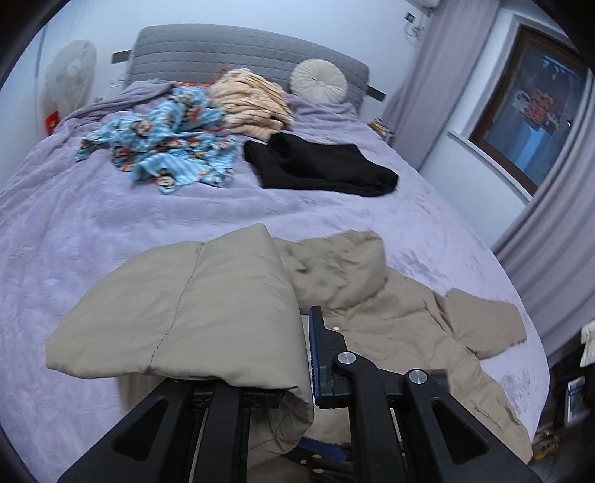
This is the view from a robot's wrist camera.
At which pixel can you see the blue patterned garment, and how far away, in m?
(163, 141), 0.442 metres

